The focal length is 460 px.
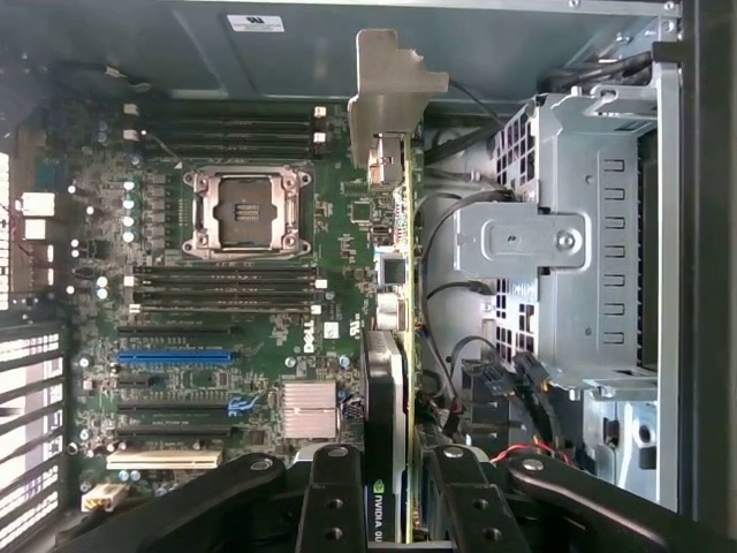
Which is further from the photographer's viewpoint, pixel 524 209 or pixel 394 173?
pixel 524 209

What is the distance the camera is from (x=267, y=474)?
0.095 metres

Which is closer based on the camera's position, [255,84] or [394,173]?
[394,173]

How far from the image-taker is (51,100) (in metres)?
0.359

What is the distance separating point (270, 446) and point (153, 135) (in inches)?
10.51

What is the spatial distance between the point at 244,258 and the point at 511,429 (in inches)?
9.26

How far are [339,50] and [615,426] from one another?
29.6 centimetres

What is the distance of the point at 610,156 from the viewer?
0.972 ft

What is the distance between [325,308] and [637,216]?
233 mm

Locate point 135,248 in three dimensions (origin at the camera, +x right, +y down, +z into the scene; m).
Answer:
(-0.187, -0.027, 0.364)

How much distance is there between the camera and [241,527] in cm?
9.1

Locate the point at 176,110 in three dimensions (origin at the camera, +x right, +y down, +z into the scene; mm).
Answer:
(-154, -138, 362)

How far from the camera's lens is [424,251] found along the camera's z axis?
0.369 m

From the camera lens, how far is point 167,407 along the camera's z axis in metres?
0.362

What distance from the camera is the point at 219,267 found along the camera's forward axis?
36.2 cm

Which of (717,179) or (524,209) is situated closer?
(717,179)

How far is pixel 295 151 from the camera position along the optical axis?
1.198ft
